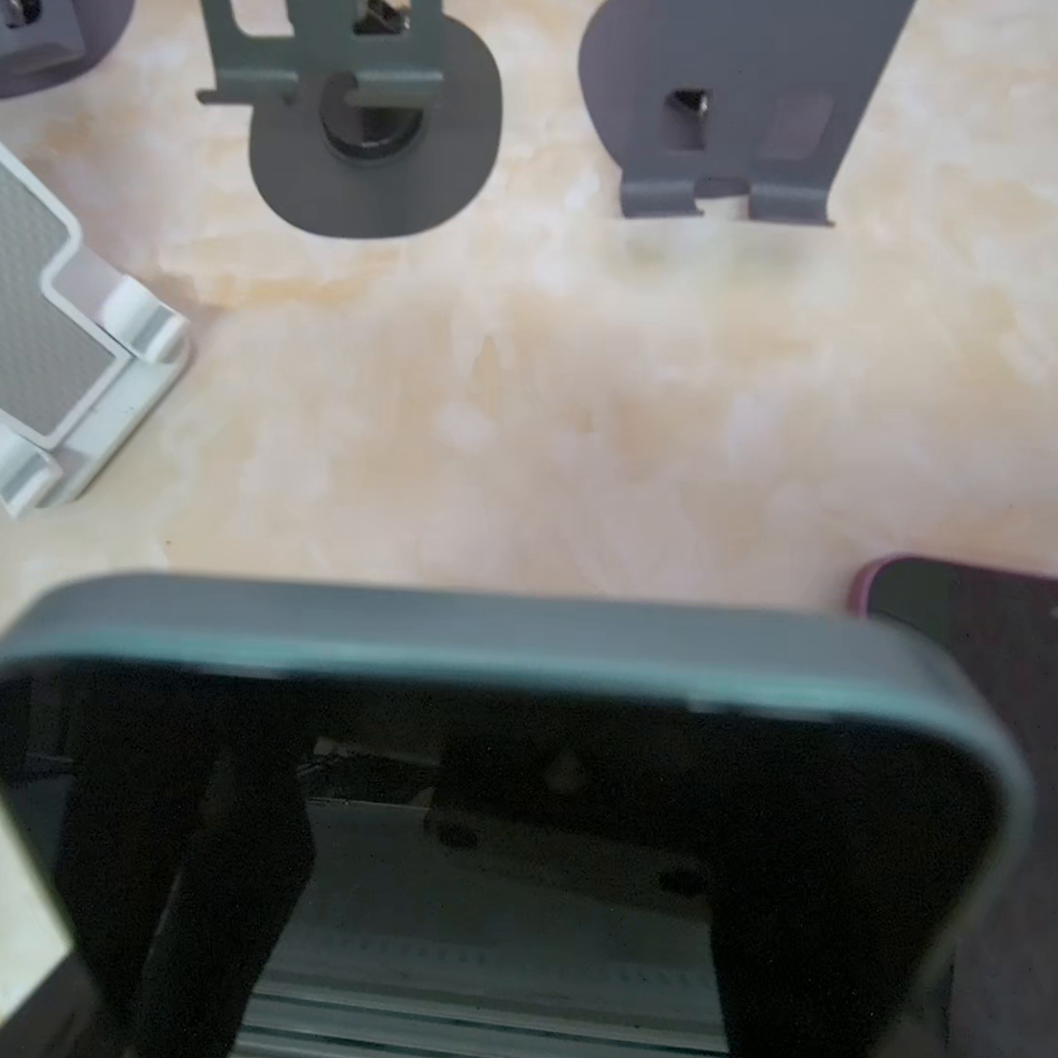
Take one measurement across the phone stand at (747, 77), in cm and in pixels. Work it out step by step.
True size ≈ 8.5 cm
Opposite edges: (580, 77), (878, 77)
Size in the image = 878 - 580 = 298 px
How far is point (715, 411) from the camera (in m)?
0.177
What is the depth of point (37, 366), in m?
0.166
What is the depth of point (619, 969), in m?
0.066
